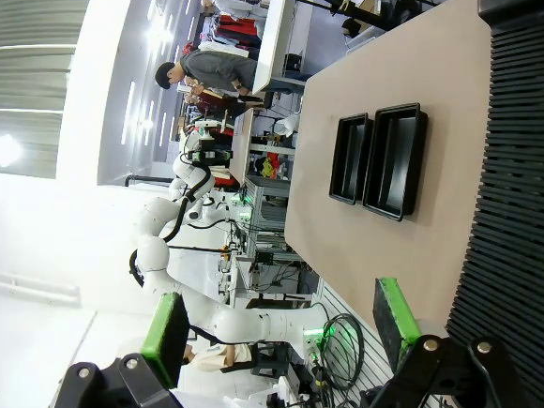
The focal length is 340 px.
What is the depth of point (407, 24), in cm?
57.6
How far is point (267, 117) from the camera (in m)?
4.679
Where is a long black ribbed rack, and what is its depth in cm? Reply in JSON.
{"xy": [526, 284], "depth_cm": 28.7}
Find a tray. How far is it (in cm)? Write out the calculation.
Pixel: (400, 126)
Opposite edges: (386, 216), (404, 105)
Size in pixels = √((404 − 386)² + (216 − 105)²) = 112 px
Real size ≈ 18.8 cm
Distance from the camera = focal length × real size ÷ size in pixels = 340 × 18.8 ÷ 112 = 57.1 cm
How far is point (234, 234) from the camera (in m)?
3.132
